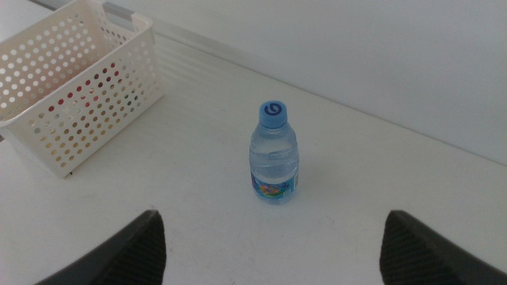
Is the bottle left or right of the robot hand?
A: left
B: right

B: right

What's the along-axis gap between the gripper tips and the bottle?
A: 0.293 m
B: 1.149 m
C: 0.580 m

A: 0.293 m

